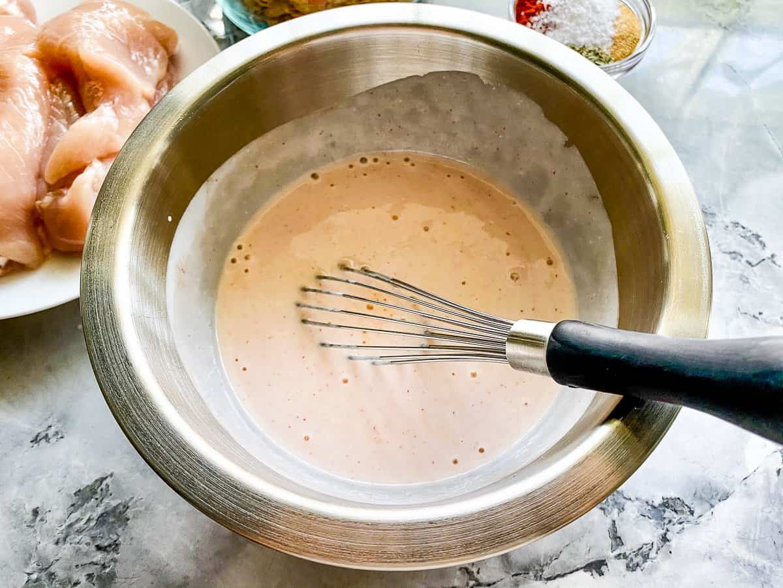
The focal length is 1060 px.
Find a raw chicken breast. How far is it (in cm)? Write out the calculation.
Pixel: (93, 138)
Endpoints: (44, 174), (145, 102)
Size in the image = √((145 − 44)² + (174 − 102)²) = 124 px
True size ≈ 6.3 cm
Depth = focal length × true size / size in the image = 1060 × 6.3 / 124 = 53.9 cm
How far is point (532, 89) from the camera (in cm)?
49.3
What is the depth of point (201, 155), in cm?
48.4
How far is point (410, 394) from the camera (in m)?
0.50
